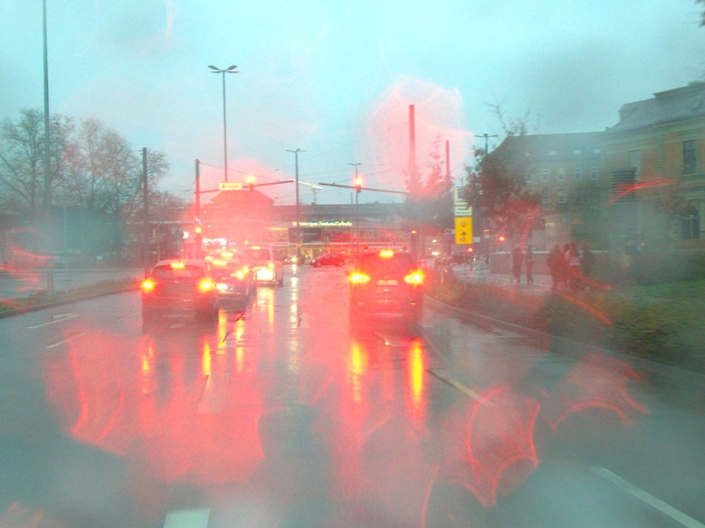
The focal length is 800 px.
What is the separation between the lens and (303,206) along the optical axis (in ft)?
169

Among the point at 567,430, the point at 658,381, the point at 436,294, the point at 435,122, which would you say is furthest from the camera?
the point at 436,294

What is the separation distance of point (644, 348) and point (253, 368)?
4071 cm

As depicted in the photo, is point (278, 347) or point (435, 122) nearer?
point (435, 122)

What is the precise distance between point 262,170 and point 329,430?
4492 cm

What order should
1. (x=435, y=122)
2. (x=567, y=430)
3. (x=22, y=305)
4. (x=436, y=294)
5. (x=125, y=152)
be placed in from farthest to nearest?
1. (x=125, y=152)
2. (x=436, y=294)
3. (x=435, y=122)
4. (x=22, y=305)
5. (x=567, y=430)

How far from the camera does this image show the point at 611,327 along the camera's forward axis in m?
12.8

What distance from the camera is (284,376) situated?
1059 centimetres

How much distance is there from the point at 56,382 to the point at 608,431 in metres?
6.58

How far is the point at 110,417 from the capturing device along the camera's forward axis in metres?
7.77

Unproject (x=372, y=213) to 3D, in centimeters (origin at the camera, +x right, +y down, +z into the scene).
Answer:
(69, -162, 2697)

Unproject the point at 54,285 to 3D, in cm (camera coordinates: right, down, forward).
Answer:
(-1062, 75, 2871)

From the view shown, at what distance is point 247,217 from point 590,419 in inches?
1756

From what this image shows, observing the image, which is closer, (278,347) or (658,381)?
(658,381)

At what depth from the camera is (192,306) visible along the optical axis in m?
18.8

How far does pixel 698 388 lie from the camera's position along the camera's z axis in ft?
32.9

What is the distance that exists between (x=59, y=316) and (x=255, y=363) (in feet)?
100

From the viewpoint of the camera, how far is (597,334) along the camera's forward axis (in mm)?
13451

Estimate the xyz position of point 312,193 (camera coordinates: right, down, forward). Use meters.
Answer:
(-2.55, -4.37, 51.48)

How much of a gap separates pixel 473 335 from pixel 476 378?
4.63 ft

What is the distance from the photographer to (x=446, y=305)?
2685 centimetres

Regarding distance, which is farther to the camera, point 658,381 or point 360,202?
point 360,202

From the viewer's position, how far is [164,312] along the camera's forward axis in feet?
61.3
